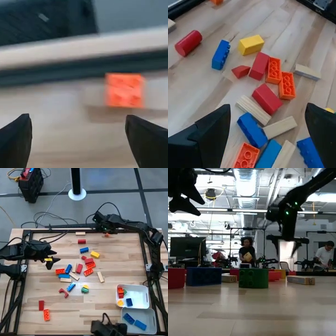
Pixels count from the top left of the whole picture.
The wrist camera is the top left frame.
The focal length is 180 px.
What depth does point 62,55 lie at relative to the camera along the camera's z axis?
0.635 ft

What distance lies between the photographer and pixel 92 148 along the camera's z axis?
199mm

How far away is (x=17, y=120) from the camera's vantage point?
94mm

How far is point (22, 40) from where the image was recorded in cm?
22.5

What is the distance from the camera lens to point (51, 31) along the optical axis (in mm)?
226

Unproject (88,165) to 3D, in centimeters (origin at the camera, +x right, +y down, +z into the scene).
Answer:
(0.5, 9.0, 19.7)

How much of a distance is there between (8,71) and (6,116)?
5.4 cm

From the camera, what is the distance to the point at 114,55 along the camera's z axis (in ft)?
0.63

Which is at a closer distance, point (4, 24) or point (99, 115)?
point (99, 115)

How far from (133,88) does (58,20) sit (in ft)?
0.41

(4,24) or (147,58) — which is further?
(4,24)

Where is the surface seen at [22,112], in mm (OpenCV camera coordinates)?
(-72, 33, 205)

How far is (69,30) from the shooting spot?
0.23 metres

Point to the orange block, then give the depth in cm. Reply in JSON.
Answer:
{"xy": [124, 90], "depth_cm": 18.5}

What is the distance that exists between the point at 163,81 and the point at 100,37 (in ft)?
0.27

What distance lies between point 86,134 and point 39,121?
0.06m

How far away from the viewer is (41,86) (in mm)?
207
